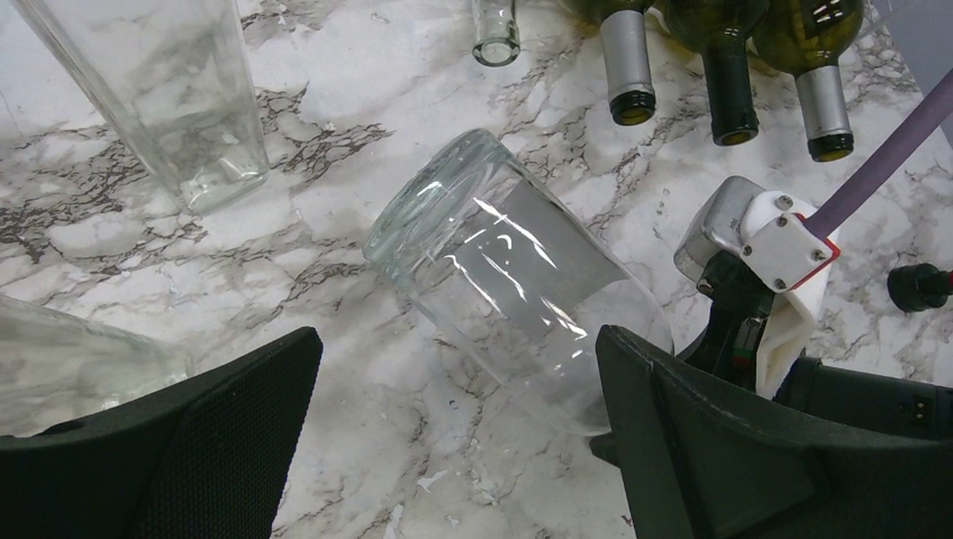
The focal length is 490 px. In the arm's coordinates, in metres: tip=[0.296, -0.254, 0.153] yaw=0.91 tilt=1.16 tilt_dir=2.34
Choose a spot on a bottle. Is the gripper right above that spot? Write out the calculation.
Bottle: at (808, 28)
Spot straight below the gripper: (389, 370)
Offset right in the picture: about 0.302 m
Offset up in the picture: about 0.264 m
Picture right, in the arm's axes = (cos(yaw), sin(yaw)) = (cos(0.91), sin(0.91)) = (0.614, 0.790)
Picture up, in the arm's axes = (-sin(yaw), cos(yaw)) = (-0.790, 0.614)
Move = offset right * picture right + offset up * picture up = 0.302 * (0.614, 0.790) + 0.264 * (-0.790, 0.614) = (-0.023, 0.401) m
Goal = tip + move = (0.296, -0.254) + (-0.023, 0.401) = (0.273, 0.147) m
Length of the move = sqrt((-0.023)^2 + 0.401^2) = 0.402 m
Lined up (within 0.02 m)? 0.402 >= 0.02, so no
